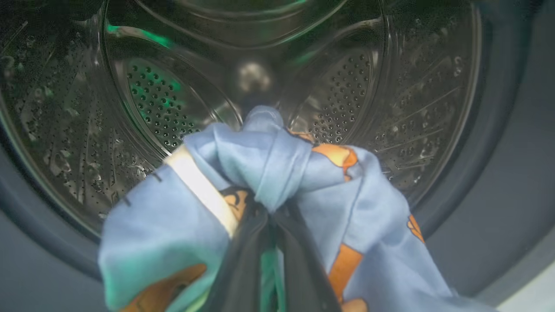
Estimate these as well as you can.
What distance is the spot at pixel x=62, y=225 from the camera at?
5.4 inches
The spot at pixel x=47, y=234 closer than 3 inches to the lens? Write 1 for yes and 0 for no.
0
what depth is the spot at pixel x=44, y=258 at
4.7 inches
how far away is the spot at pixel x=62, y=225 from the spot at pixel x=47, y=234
0.5 inches
